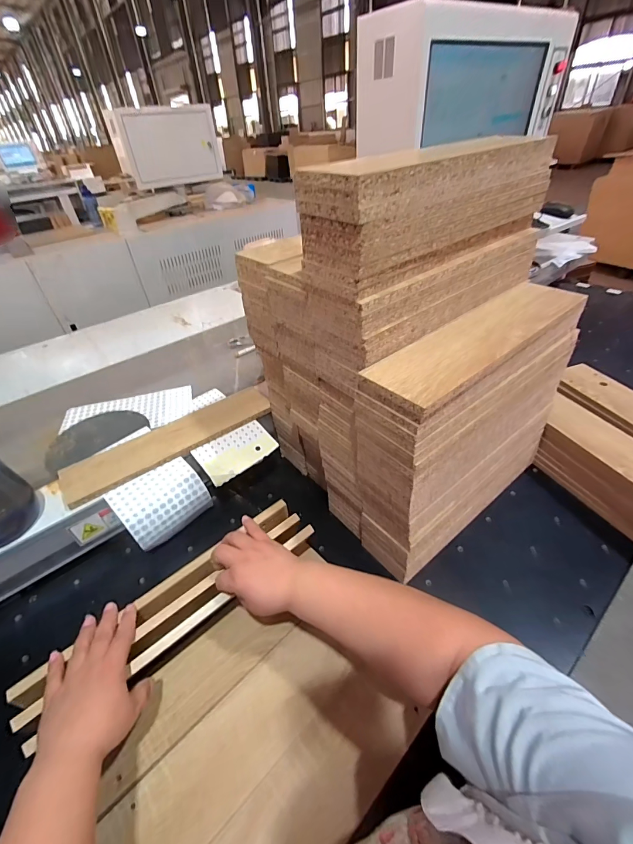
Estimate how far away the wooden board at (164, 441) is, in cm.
68.1
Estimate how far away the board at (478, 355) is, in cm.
46.4
